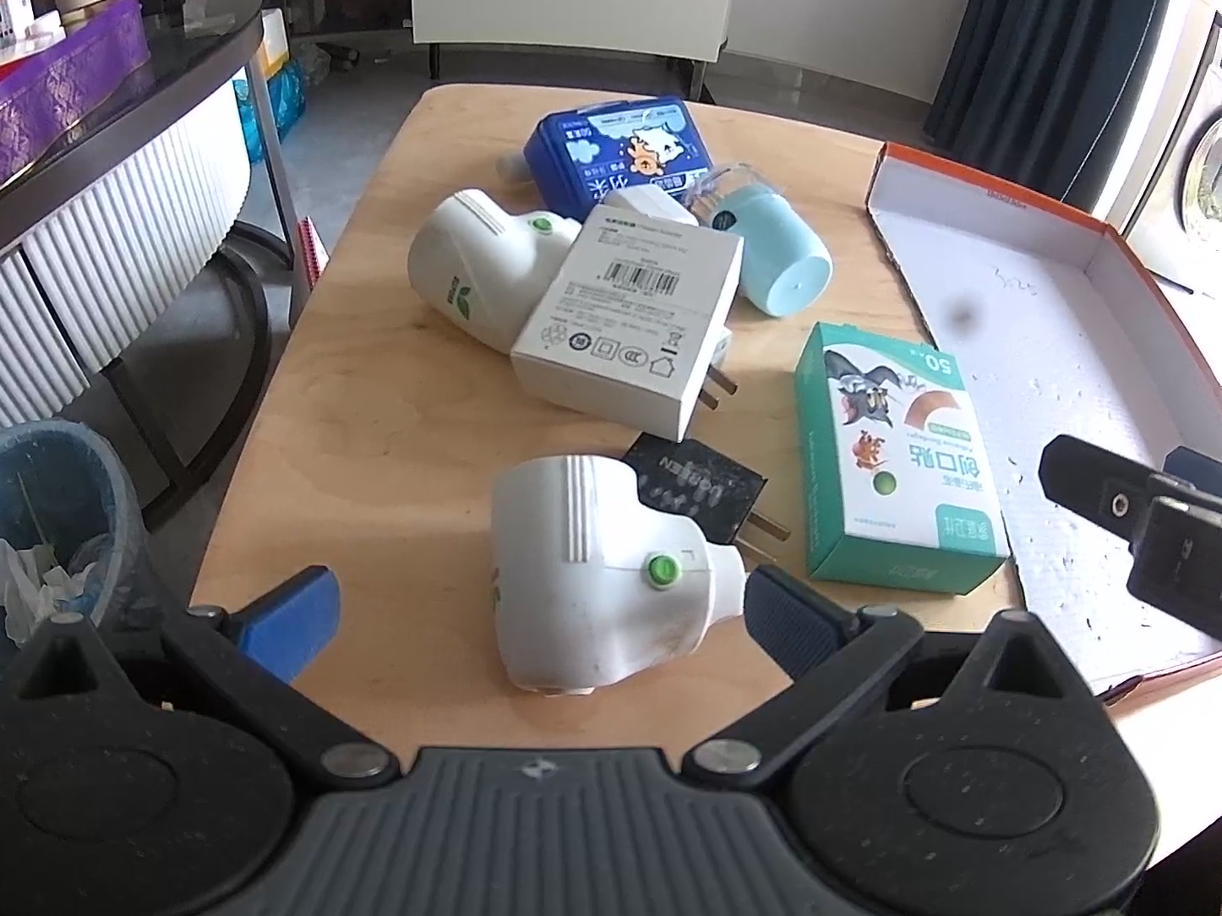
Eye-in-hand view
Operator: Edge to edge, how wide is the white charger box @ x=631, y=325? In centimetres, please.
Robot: Around 5.8cm across.
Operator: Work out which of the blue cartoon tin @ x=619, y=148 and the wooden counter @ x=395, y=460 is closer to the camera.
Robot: The wooden counter is in front.
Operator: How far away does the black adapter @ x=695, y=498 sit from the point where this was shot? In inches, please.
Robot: 7.3in from the camera.
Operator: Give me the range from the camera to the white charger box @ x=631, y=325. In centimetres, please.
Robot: The camera is 19.1cm from the white charger box @ x=631, y=325.
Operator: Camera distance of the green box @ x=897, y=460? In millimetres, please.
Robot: I'd estimate 185mm.
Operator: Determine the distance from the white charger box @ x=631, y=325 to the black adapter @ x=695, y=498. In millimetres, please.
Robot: Around 56mm, point to point.
